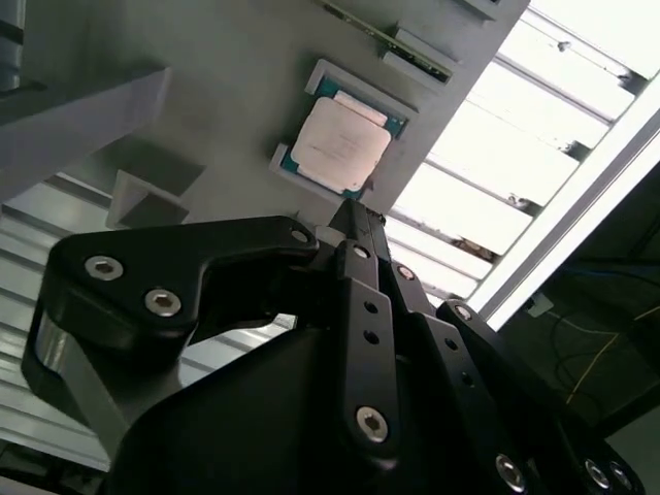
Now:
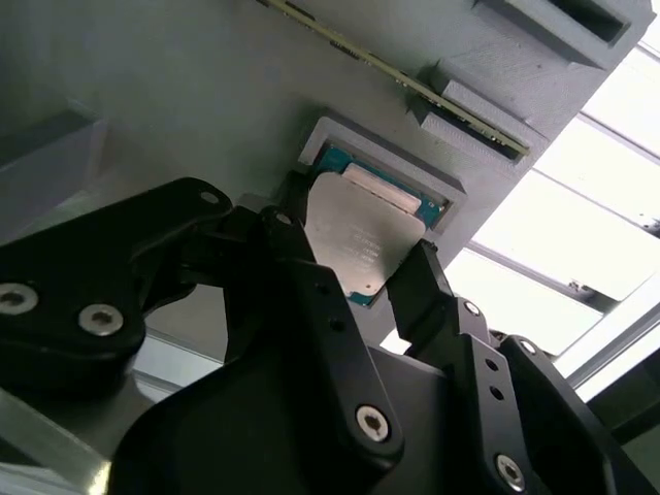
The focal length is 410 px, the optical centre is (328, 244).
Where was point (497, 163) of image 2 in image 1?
[434, 85]
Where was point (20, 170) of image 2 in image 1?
[126, 87]
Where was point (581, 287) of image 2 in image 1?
[517, 200]
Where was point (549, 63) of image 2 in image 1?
[470, 22]
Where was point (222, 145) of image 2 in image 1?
[251, 83]
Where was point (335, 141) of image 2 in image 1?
[328, 75]
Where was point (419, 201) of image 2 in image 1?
[385, 117]
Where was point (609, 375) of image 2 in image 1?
[543, 273]
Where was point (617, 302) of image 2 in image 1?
[541, 208]
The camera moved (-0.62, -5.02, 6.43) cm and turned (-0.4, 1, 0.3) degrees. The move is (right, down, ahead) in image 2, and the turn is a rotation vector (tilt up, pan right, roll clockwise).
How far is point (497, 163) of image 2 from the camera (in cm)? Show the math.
Match in image 1: (434, 85)
Lens distortion: small
Corrected for the turn = (434, 85) rotated by (0.4, -1, -0.3) degrees = (426, 82)
Disparity in y = 82 - 163 = -81 px
Pixels from centre = 82 - 244 = -162 px
Depth = (focal length * move down - pixels from centre * move ahead) / disparity = (410 * (-5.02) - (-162) * 6.43) / (-81) = (-2058.2 - (-1041.66)) / (-81) = -1016.54 / (-81) = 12.5 cm
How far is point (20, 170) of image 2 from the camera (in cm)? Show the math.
Match in image 1: (126, 87)
Lens distortion: small
Corrected for the turn = (126, 87) rotated by (0.4, -1, -0.3) degrees = (116, 83)
Disparity in x = 116 - 20 = 96 px
Pixels from centre = 116 - 328 = -212 px
Depth = (focal length * move right - pixels from centre * move ahead) / disparity = (410 * (-0.62) - (-212) * 6.43) / 96 = (-254.2 - (-1363.16)) / 96 = 1108.96 / 96 = 11.6 cm
